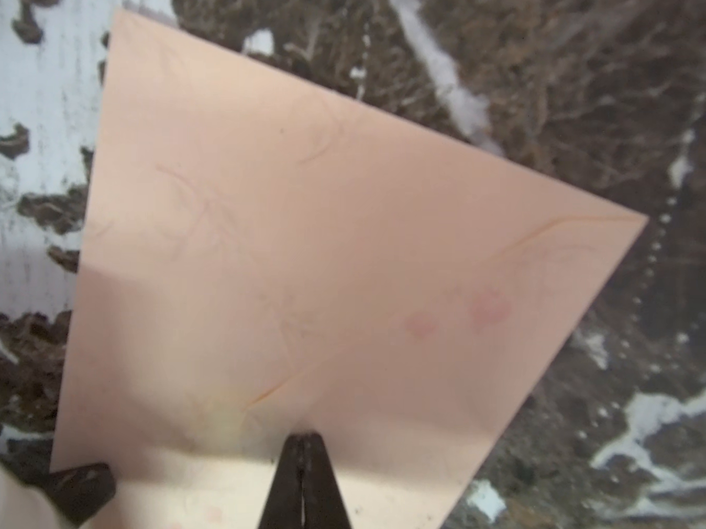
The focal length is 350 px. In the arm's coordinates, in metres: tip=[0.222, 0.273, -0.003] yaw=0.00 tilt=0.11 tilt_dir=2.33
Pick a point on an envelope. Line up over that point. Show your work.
Envelope: pixel (333, 274)
Spot straight below the gripper: (297, 426)
Error right in the image ≈ 0.008 m
Error up in the image ≈ 0.043 m
Image right, in the arm's axes = (cos(yaw), sin(yaw)) = (cos(0.00), sin(0.00)) = (1.000, 0.000)
Image up, in the arm's axes = (-sin(yaw), cos(yaw)) = (0.000, 1.000)
Move = error right × image right + error up × image up = 0.008 × (1.000, 0.000) + 0.043 × (0.000, 1.000) = (0.008, 0.043) m
Goal = tip + move = (0.222, 0.273) + (0.008, 0.043) = (0.230, 0.316) m
Distance to move = √(0.008² + 0.043²) = 0.044 m
Already lined up (within 0.02 m)? 0.044 ≥ 0.02, so no
